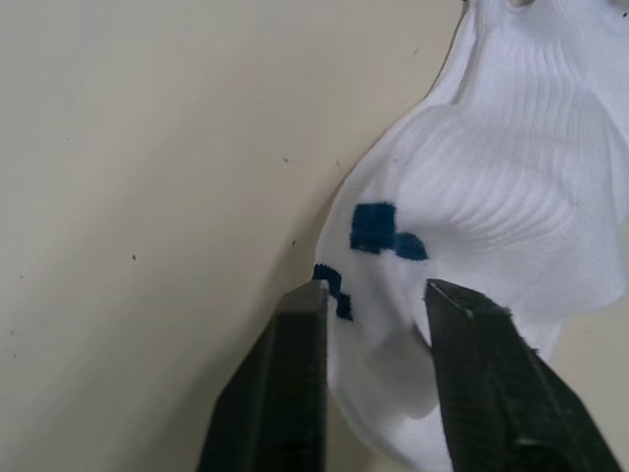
### Checking: how far is pixel [437, 16] from my camera right now?
A) 20.3 cm
B) 4.3 cm
C) 9.4 cm
D) 2.0 cm
A

### How far back from the lens is pixel [543, 272]?
A) 11.6 cm
B) 5.9 cm
A

### Determine whether pixel [263, 100] is positioned farther from the camera than pixel [455, 261].
A) Yes
B) No
A

